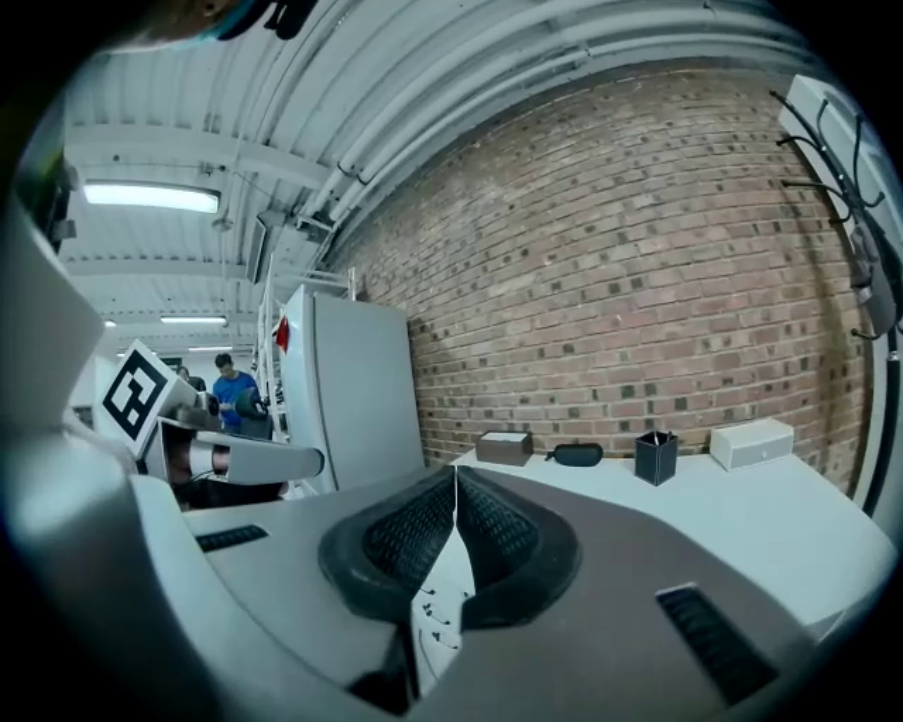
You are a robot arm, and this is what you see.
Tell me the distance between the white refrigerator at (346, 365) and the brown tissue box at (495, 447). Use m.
My estimate is 0.680 m.

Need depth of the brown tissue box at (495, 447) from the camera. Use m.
0.769 m.

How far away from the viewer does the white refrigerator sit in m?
Its depth is about 0.824 m.

